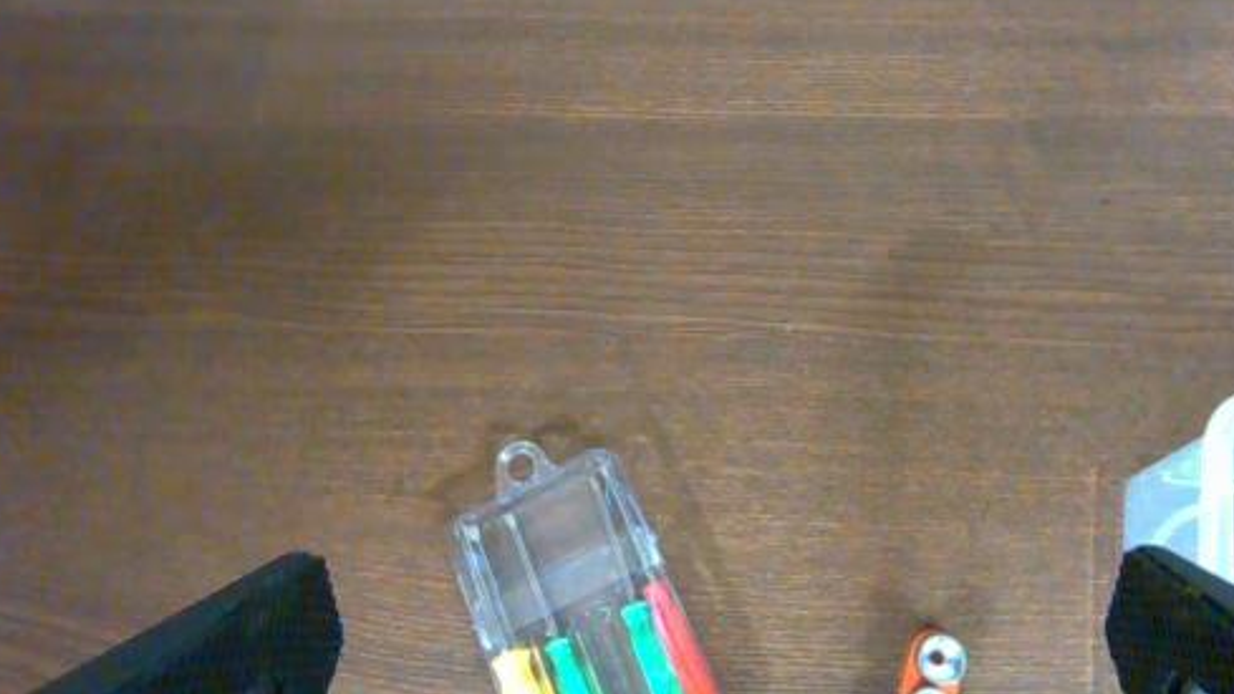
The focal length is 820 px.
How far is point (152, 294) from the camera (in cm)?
37.8
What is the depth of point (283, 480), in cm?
34.2
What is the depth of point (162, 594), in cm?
33.0
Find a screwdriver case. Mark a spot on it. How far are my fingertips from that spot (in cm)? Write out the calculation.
Where the fingertips would meet: at (720, 596), depth ≈ 9.5 cm
Screwdriver case: at (601, 670), depth ≈ 29.8 cm
Forward = object depth - fingertip depth = 29.8 - 9.5 = 20.3 cm
Right of the fingertips ≈ -4.5 cm
Down from the fingertips ≈ 9.9 cm
Straight-line distance = √(forward² + right² + down²) = √(20.3² + (-4.5)² + 9.9²) = 23.0 cm
